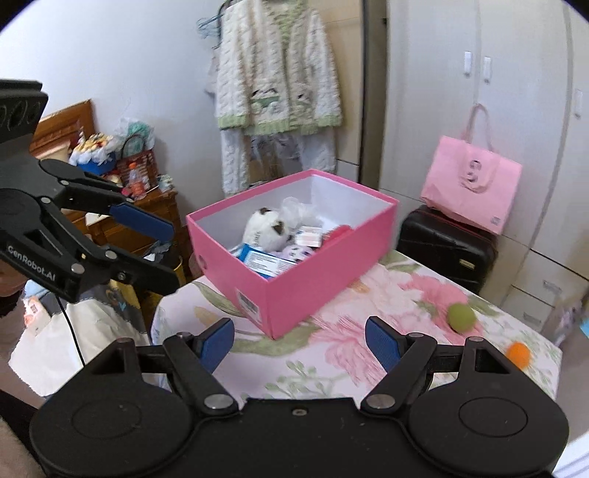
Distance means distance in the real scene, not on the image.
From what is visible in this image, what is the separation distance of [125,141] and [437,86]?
1378 mm

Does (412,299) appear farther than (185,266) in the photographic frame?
No

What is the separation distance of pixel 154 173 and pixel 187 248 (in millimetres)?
423

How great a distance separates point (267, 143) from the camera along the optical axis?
155.8cm

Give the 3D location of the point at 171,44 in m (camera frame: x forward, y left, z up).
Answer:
(0.988, 0.667, 1.142)

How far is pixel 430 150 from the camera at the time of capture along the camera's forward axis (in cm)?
88.7

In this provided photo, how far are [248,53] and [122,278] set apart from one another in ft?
3.34

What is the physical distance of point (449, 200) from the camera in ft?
2.62

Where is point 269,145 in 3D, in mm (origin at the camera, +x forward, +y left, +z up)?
(1568, 174, 705)

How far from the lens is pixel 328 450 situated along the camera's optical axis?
0.139 ft

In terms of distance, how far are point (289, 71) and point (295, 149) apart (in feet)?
1.76

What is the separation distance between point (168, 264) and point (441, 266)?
108.9 centimetres

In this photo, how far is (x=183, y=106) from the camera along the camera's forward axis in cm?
126.2

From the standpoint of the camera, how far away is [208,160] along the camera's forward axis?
60.83 inches

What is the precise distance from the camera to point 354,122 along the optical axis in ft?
3.80

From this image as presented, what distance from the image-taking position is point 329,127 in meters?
1.20

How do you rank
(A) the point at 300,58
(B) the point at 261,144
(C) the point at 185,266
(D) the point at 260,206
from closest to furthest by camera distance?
1. (D) the point at 260,206
2. (A) the point at 300,58
3. (C) the point at 185,266
4. (B) the point at 261,144

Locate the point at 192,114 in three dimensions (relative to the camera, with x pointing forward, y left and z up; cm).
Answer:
(132.2, 60.4, 83.8)

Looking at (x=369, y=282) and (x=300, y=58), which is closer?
(x=369, y=282)

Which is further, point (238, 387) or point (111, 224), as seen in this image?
point (111, 224)

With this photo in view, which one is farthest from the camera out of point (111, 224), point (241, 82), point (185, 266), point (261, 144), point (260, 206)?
point (261, 144)

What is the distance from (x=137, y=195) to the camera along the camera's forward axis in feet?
3.52

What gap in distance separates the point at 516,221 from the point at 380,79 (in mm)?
858
